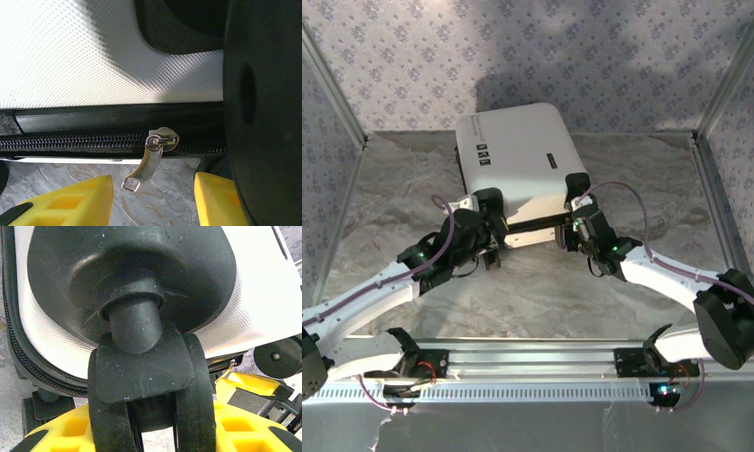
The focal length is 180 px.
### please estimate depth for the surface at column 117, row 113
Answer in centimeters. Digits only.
10.4

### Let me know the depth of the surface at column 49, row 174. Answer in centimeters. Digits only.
21.0

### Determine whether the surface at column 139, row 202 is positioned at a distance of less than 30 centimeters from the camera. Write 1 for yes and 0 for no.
1

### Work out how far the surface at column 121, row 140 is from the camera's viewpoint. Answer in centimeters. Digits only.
10.4

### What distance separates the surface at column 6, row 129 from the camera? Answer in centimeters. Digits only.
11.4

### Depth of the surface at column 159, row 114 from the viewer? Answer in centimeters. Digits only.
10.1

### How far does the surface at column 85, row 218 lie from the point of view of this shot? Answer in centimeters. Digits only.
5.9

